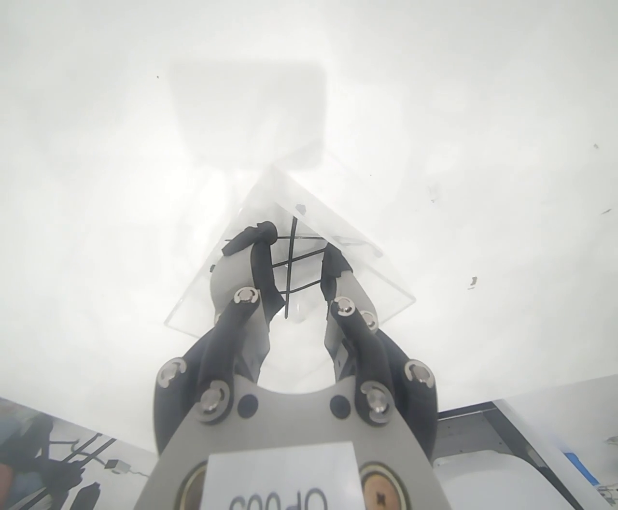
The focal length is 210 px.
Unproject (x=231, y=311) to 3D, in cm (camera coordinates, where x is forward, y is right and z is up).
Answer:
(8.4, -2.6, -2.3)

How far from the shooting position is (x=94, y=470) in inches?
95.51

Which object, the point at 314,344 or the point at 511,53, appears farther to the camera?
the point at 314,344

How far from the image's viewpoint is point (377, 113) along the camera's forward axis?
0.333 ft

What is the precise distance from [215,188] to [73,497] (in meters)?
2.770

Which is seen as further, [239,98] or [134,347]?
[134,347]

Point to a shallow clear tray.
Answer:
(376, 284)

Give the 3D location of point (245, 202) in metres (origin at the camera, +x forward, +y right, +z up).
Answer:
(0.125, -0.030, 0.030)

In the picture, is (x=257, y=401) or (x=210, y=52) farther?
(x=210, y=52)

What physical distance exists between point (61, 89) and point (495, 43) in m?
0.190

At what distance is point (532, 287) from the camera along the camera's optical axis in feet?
0.518

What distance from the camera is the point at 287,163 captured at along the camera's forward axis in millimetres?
114

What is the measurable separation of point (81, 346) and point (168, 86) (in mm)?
232

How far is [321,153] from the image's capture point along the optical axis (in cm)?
11.1

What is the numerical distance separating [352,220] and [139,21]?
0.129 meters

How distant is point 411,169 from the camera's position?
0.115 meters

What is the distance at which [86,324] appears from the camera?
180 mm

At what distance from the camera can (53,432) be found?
1913 millimetres
